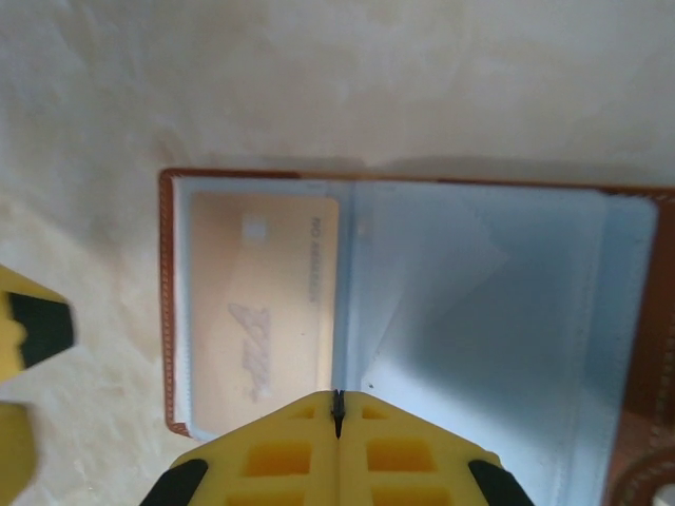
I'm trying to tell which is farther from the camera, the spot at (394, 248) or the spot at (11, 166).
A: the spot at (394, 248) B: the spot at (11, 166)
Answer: B
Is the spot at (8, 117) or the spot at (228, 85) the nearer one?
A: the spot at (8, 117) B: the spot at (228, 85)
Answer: B
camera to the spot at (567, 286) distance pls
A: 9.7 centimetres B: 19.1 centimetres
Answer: A
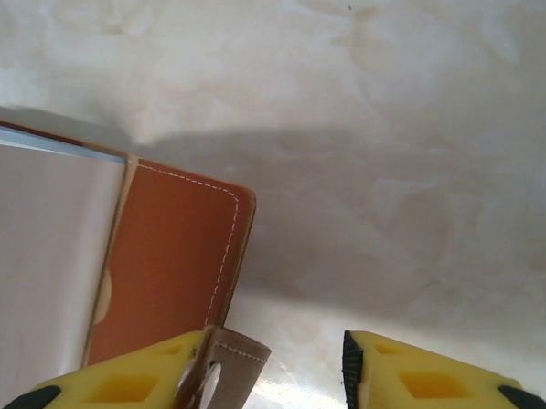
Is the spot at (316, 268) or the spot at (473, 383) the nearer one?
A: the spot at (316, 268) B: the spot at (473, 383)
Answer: B
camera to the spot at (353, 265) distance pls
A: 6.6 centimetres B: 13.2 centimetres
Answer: B
